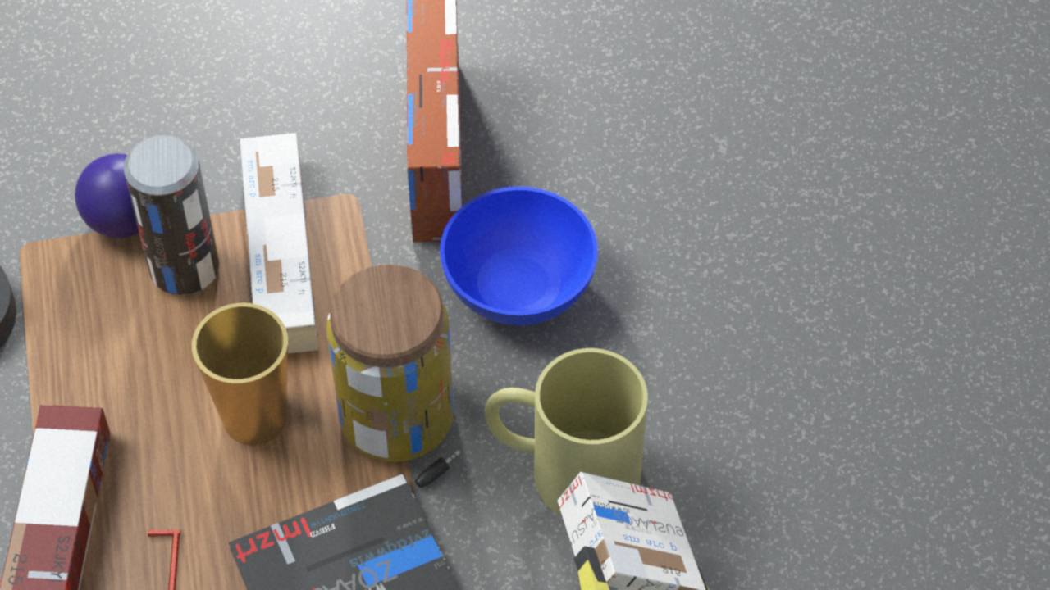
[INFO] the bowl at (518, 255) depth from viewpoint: 165 centimeters
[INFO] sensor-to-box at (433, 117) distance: 161 centimeters
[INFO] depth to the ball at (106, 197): 161 centimeters
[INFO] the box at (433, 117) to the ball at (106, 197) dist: 25 centimeters
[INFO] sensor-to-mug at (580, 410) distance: 154 centimeters
